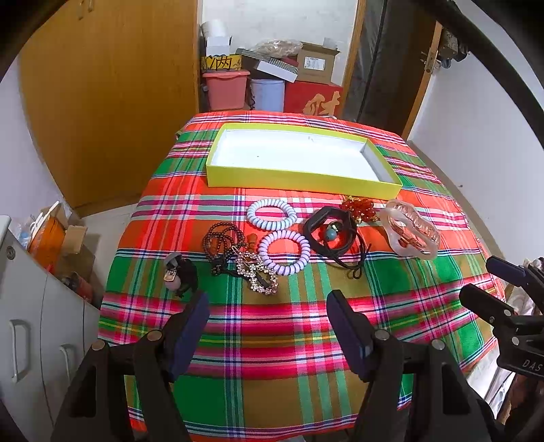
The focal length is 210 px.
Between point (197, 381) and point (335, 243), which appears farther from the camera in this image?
point (335, 243)

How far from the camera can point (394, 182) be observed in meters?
0.28

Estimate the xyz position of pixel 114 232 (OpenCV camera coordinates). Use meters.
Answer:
(-0.734, -0.023, 0.792)

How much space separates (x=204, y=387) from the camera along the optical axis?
0.417 ft

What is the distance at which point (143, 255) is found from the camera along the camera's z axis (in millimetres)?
193

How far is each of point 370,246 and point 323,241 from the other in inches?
2.13

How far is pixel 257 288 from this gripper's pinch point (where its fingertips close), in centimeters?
5.2

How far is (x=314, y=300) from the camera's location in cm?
18.2

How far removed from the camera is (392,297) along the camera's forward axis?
0.610ft

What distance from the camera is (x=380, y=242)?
0.754ft

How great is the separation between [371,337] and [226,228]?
181 millimetres

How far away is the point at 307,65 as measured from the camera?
0.86m

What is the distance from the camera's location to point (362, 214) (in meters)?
0.24

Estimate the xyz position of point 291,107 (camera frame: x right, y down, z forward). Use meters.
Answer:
(0.125, -0.761, 1.056)

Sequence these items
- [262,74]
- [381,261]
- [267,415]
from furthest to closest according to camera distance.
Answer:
[262,74]
[381,261]
[267,415]

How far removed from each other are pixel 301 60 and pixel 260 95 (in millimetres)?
327

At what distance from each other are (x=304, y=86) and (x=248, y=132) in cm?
94.5

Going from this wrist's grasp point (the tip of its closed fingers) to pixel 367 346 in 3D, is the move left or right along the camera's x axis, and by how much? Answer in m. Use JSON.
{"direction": "right", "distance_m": 0.038}

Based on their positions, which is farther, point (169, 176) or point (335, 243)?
point (169, 176)

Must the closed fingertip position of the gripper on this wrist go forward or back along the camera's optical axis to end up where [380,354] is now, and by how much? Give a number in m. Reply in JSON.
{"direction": "back", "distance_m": 0.067}

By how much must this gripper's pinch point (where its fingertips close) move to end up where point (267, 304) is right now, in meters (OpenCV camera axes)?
(-0.002, 0.024, 0.046)

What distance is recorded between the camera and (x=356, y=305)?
180mm

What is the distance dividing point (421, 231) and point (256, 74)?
1055 millimetres

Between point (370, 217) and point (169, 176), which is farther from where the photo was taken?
point (169, 176)

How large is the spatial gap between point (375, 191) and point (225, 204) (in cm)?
20.5

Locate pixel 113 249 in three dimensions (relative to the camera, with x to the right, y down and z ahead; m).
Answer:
(-0.695, 0.051, 0.742)

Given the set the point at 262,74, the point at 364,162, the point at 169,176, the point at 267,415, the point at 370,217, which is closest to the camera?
the point at 267,415
